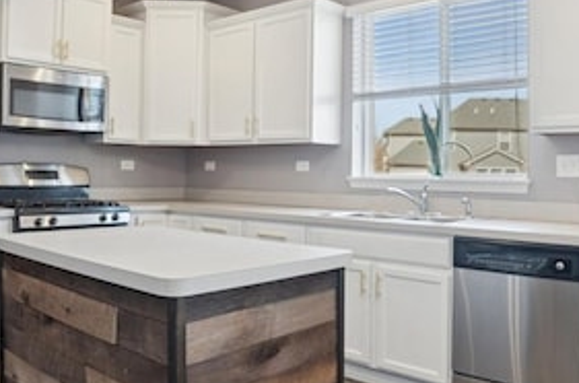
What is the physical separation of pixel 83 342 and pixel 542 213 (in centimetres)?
249

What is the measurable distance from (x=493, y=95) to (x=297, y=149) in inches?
59.8

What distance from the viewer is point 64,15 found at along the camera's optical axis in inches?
165

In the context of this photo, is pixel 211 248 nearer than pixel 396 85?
Yes

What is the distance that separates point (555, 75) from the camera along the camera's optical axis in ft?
9.46

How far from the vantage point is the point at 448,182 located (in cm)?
363

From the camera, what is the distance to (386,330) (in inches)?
125

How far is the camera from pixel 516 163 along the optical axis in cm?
344

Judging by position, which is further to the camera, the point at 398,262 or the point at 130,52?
the point at 130,52

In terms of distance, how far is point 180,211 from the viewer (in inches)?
171

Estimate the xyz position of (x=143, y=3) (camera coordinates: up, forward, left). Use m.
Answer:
(1.43, 4.66, 1.11)

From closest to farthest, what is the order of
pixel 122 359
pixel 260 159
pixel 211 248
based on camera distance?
pixel 122 359, pixel 211 248, pixel 260 159

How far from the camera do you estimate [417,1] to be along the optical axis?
12.2ft

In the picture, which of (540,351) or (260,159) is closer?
(540,351)

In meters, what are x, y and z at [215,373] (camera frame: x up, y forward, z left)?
(-0.47, 1.53, 0.19)

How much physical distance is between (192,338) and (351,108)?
2.92 metres

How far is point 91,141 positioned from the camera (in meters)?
4.73

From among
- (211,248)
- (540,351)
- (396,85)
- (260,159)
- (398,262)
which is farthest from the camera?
(260,159)

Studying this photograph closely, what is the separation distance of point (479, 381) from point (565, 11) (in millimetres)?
1825

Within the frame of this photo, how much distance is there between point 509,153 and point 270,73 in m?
1.72

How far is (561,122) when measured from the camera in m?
2.86

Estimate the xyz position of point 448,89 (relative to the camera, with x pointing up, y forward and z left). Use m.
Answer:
(0.63, 3.71, -0.99)

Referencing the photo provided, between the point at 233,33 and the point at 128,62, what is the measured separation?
0.86 metres
